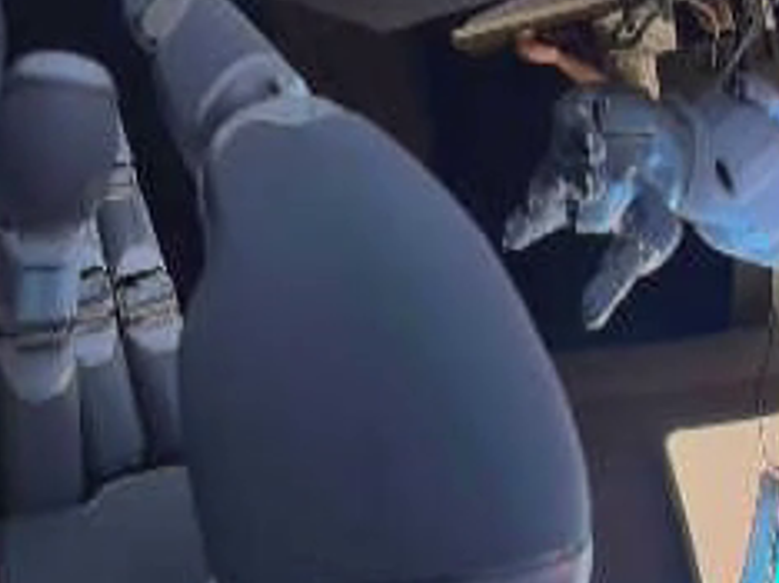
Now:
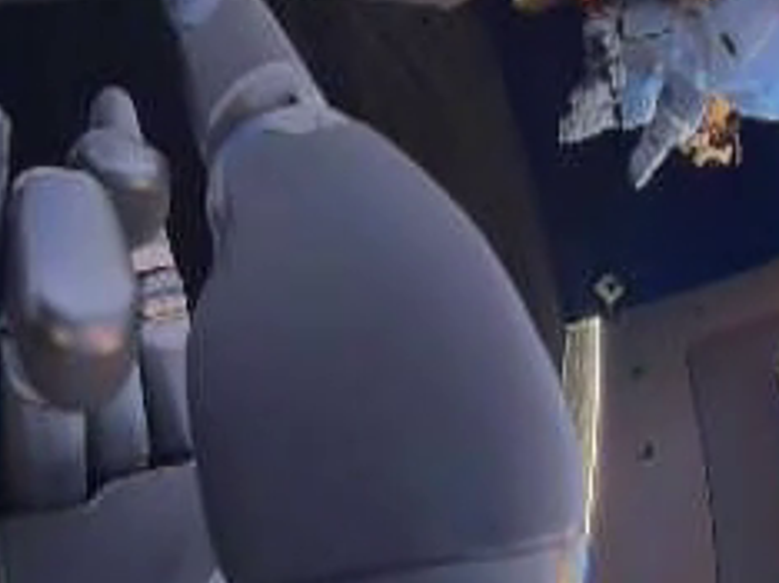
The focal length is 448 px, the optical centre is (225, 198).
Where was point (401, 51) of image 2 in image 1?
[326, 61]
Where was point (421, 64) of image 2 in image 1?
[345, 79]
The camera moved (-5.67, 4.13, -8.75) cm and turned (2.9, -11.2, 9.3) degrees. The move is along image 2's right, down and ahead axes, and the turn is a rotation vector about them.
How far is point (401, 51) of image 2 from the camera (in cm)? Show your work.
Same point in image 1: (326, 61)
Lens distortion: too large to triangulate
Depth by eye ≈ 123.6 cm
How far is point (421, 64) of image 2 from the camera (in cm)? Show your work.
Same point in image 1: (345, 79)
Lens distortion: too large to triangulate
Depth by eye ≈ 132.2 cm
